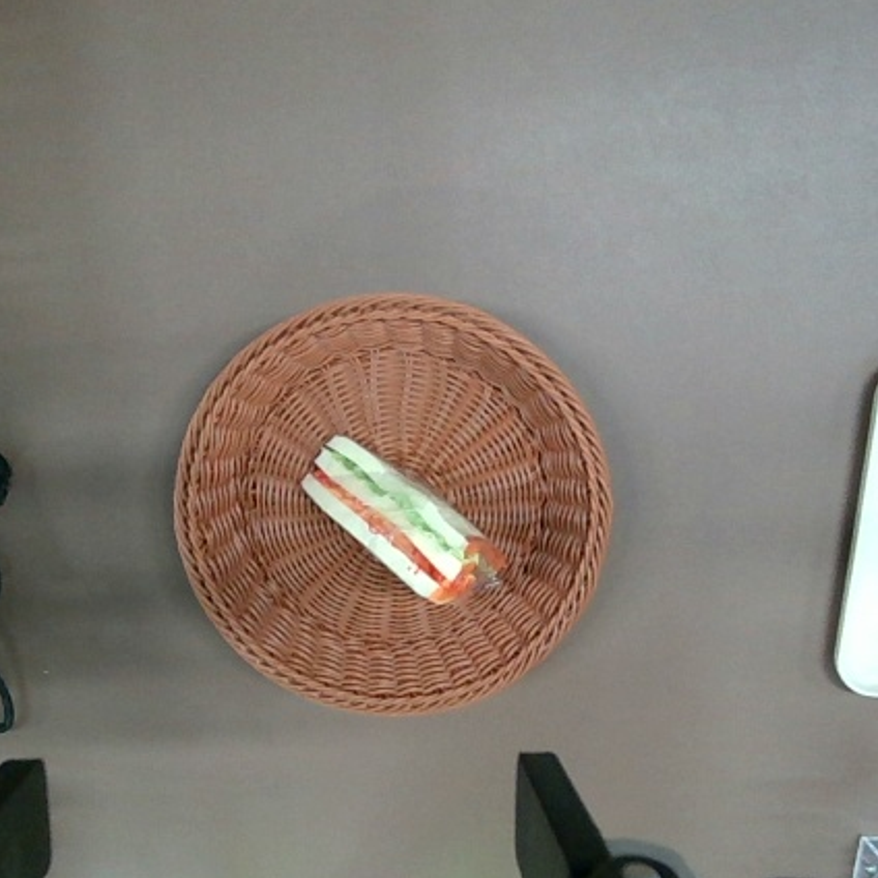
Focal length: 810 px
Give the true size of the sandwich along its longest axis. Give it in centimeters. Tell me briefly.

13.9cm.

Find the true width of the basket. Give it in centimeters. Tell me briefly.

29.4cm wide.

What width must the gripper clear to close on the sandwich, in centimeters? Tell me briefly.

Looks like 5.2cm.

